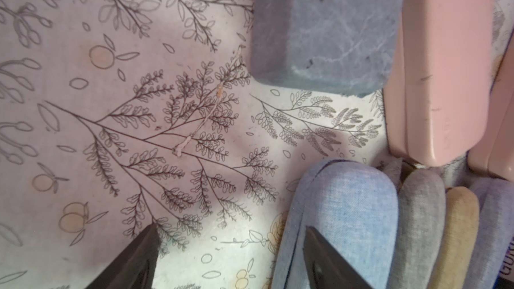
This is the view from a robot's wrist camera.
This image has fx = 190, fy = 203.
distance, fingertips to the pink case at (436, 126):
14.0 cm.
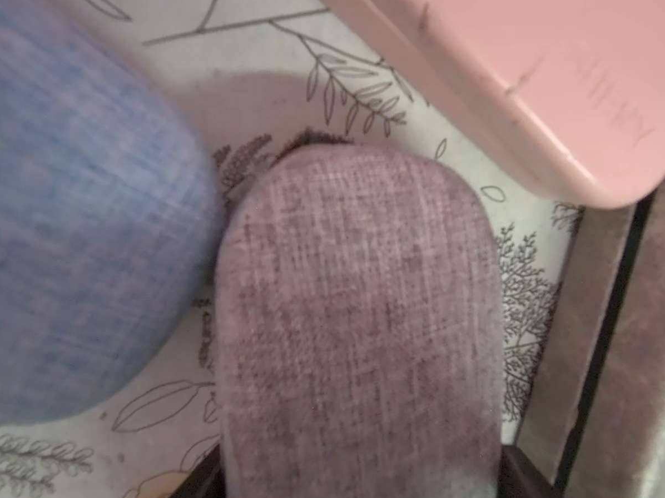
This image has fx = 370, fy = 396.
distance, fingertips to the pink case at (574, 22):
9.9 cm.
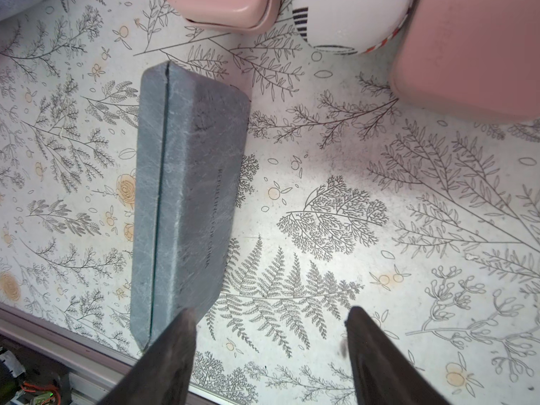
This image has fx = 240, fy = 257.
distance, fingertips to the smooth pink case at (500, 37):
16.1 cm.
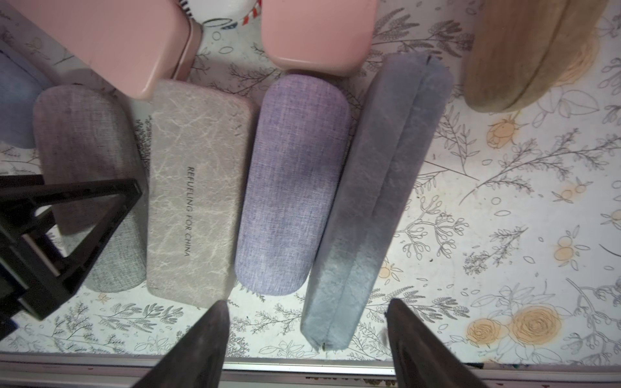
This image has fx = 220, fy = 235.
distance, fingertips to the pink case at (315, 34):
15.2 cm.
